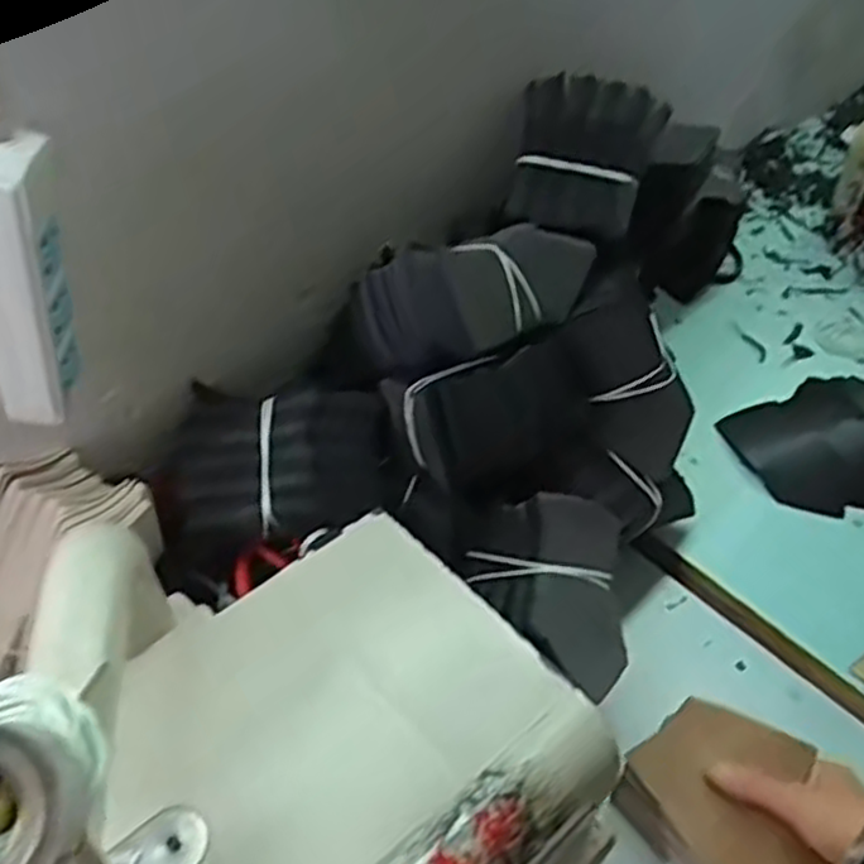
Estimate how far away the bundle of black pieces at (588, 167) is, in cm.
74.1
